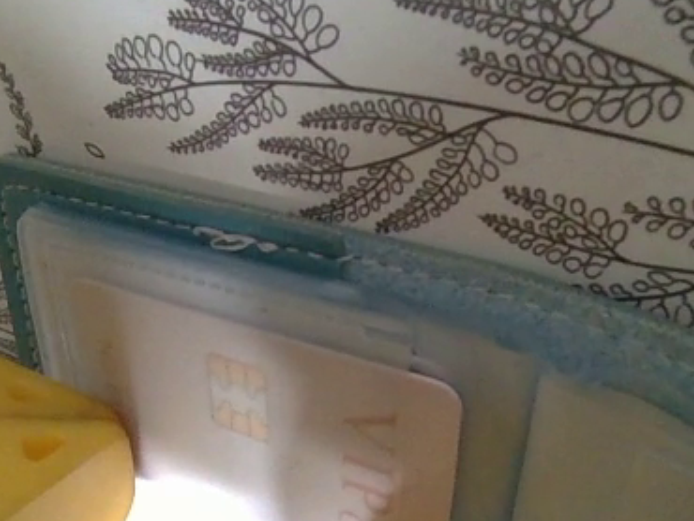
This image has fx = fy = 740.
Q1. is the point at (672, 345) nearer to camera compared to the point at (152, 482)
Return a boolean.
A1. True

Q2. Camera distance of the point at (612, 229)? Measure in cm.
A2. Approx. 6.9 cm

Q3. What is the depth value of the point at (29, 111)? Measure in cm.
A3. Approx. 9.8 cm

Q4. Estimate the distance from the camera to the point at (250, 145). Measure in cm.
A4. Approx. 8.3 cm

Q5. depth from camera for the point at (130, 495)
Measure in cm.
A5. Approx. 10.2 cm

Q6. Please compute the straight-line distance between the point at (130, 495) and the point at (29, 111). Measure in cm.
A6. Approx. 5.6 cm

Q7. Range to the point at (364, 461)? Measure in cm.
A7. Approx. 8.5 cm

Q8. How much distance lies between the point at (672, 345) and the point at (152, 482), point to point? Measure in cm.
A8. Approx. 7.3 cm

